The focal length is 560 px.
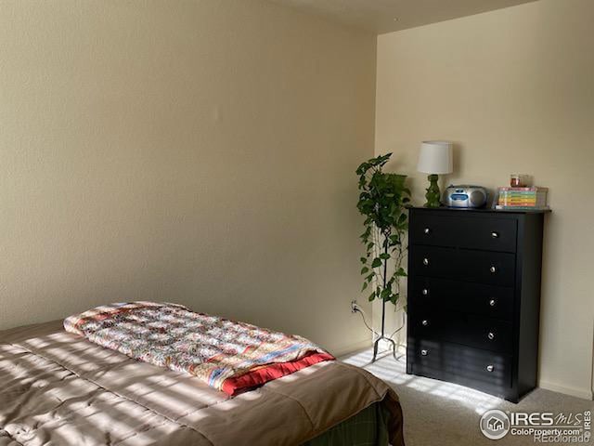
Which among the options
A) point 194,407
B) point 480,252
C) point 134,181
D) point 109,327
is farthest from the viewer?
point 480,252

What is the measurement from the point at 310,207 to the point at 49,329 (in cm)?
191

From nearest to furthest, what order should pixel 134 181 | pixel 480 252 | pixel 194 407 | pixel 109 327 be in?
pixel 194 407
pixel 109 327
pixel 134 181
pixel 480 252

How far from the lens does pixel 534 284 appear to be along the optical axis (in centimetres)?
335

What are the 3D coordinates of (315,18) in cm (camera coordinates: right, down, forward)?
(12, -134, 367)

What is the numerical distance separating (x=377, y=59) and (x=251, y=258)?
5.99ft

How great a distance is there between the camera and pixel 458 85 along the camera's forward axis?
375cm

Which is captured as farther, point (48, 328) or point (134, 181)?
point (134, 181)

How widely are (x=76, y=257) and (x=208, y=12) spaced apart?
149 centimetres

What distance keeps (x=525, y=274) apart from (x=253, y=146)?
174cm

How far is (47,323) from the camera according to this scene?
238 cm

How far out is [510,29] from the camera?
11.5 ft

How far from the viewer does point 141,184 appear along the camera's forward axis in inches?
112

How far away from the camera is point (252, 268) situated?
3424 millimetres

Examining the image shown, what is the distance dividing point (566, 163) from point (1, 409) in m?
3.11

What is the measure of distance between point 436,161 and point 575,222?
0.89 meters

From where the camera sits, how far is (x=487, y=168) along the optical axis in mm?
3648

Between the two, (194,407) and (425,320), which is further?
(425,320)

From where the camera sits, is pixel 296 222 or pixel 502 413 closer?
pixel 502 413

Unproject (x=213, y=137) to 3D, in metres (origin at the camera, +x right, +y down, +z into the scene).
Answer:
(-0.47, -0.48, 3.15)

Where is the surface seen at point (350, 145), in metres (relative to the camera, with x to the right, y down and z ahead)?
(0.38, -0.55, 4.00)

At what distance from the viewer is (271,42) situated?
3416mm

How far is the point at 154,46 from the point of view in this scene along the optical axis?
2.85m
